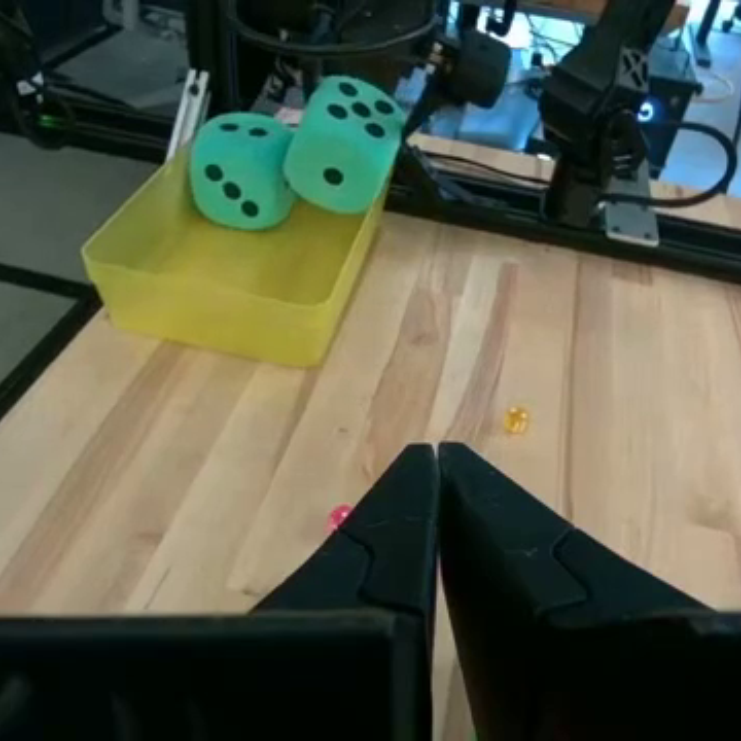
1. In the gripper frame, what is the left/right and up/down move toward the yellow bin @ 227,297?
Shift 12.1 cm to the left and 6.2 cm down.
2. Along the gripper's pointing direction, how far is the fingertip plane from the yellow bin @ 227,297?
35.8 cm.
